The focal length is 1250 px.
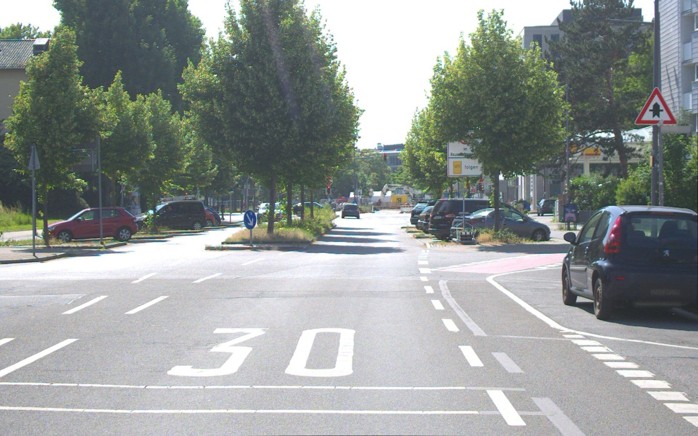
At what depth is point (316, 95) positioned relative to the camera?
140 feet

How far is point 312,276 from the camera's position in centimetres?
2450

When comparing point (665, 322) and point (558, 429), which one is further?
point (665, 322)

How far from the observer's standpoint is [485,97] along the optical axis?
139 feet

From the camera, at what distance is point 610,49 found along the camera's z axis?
75477 millimetres

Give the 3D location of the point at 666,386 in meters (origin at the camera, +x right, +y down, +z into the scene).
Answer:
(2.64, 1.42, 10.30)

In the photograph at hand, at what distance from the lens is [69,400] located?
9.40 meters

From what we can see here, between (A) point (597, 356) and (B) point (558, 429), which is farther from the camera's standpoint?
(A) point (597, 356)

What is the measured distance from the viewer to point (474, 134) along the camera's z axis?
45456 millimetres

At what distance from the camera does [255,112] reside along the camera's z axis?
141 feet

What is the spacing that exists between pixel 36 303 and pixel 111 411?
31.7 feet

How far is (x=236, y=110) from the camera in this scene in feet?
140

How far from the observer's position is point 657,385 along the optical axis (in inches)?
406

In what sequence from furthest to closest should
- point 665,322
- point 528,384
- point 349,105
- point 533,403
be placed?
1. point 349,105
2. point 665,322
3. point 528,384
4. point 533,403

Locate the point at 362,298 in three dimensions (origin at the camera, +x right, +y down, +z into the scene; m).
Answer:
(0.25, 1.30, 19.28)

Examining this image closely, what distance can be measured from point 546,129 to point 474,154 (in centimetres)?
264

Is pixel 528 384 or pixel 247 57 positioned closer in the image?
pixel 528 384

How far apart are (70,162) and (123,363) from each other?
33762mm

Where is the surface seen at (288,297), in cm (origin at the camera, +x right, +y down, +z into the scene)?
(-91, 131, 1950)

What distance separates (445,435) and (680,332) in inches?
281

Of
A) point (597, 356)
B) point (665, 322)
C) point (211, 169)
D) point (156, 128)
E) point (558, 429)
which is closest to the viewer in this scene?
point (558, 429)

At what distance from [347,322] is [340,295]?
4.19 metres

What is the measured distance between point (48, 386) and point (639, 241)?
8338mm
